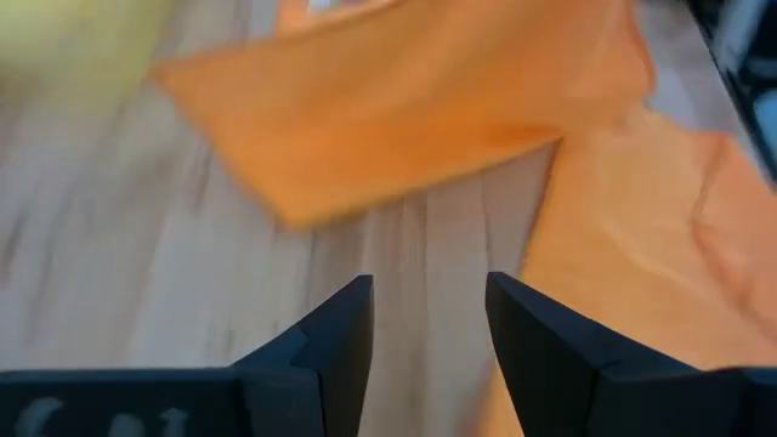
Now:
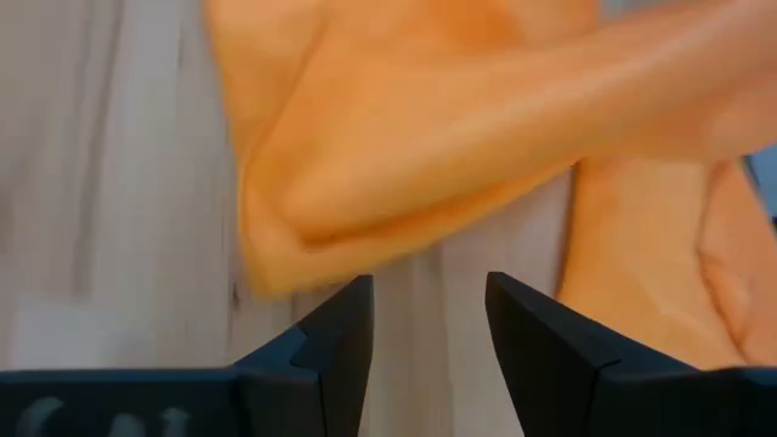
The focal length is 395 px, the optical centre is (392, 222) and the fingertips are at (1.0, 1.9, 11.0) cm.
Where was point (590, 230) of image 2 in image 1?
[564, 197]
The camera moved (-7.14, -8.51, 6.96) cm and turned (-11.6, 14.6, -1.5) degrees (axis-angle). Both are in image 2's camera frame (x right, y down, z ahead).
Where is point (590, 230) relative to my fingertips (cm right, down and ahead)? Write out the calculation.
Match in image 1: (564, 197)
Lens distortion: small
Without the rotation = (564, 197) rotated by (11.6, -14.6, 1.5) degrees = (459, 122)
Disparity in x = 459 - 590 = -131 px
Pixels from centre = 459 - 392 = 67 px
Depth = (focal length * move right - pixels from centre * move ahead) / disparity = (395 * (-7.14) - 67 * 6.96) / (-131) = (-2820.3 - 466.32) / (-131) = -3286.62 / (-131) = 25.1 cm
Right of the camera = (x - centre x) * depth / focal length = (590 - 392) * 25.1 / 395 = 12.6 cm
Down from the camera = (y - centre y) * depth / focal length = (230 - 222) * 25.1 / 395 = 0.5 cm
From the fingertips = (right, down, depth) - fingertips = (12.6, 0.5, 25.1) - (1.0, 1.9, 11.0) = (11.6, -1.4, 14.1) cm
Between the fingers? no
